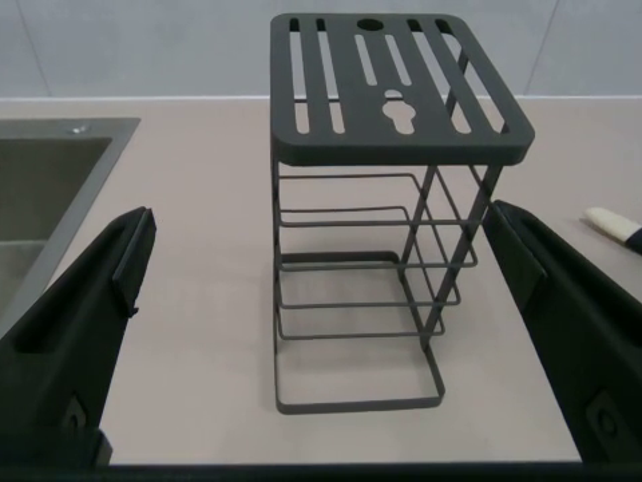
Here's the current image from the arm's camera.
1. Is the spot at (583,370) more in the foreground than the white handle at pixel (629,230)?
yes
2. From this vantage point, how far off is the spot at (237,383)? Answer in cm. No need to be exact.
Estimated at 30 centimetres.
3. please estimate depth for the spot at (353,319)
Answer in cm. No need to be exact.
Around 35 centimetres.
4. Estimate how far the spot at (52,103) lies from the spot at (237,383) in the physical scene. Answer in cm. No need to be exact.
Estimated: 57 centimetres.
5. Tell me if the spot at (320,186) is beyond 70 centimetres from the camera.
no
